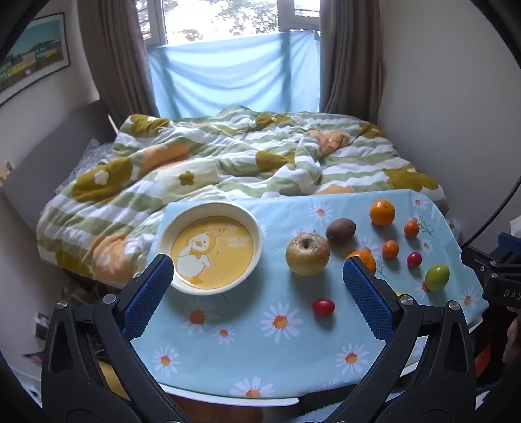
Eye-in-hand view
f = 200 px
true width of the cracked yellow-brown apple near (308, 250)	6.9 centimetres
